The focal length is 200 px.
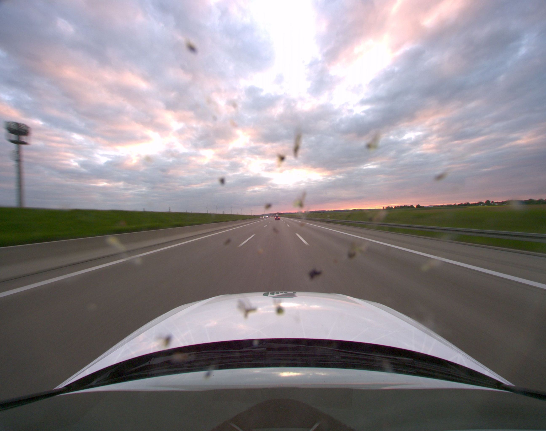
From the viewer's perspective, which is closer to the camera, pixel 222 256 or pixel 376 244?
pixel 222 256

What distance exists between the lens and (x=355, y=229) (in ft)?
64.6

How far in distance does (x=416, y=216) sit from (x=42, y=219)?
144 ft

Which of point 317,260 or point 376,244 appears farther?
point 376,244

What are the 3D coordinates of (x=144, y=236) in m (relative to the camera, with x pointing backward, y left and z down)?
(-10.57, 6.86, 1.12)

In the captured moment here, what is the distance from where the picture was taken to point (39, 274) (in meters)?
5.59

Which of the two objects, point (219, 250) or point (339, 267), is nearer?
point (339, 267)

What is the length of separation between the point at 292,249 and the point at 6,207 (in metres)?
38.2

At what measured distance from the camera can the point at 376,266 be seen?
19.1ft

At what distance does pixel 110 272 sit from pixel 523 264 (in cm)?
1161

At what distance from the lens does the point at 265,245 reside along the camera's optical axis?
33.5ft

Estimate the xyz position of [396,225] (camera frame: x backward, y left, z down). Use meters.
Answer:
(-15.37, -8.98, 0.80)

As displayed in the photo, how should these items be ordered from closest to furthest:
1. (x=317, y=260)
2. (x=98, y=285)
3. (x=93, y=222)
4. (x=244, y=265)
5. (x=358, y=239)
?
(x=98, y=285)
(x=244, y=265)
(x=317, y=260)
(x=358, y=239)
(x=93, y=222)

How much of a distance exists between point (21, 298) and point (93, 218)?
132ft

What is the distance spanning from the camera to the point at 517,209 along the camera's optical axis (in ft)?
35.1

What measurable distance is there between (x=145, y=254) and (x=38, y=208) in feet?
114

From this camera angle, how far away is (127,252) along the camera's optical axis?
29.7 ft

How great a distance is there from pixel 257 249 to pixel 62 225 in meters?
34.5

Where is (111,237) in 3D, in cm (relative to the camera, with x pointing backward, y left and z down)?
(-848, 688, 96)

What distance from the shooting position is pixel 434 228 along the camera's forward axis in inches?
455

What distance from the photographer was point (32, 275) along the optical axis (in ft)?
18.1

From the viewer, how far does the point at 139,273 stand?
18.1ft

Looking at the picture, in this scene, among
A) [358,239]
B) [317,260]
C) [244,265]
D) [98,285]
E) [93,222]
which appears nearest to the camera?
[98,285]
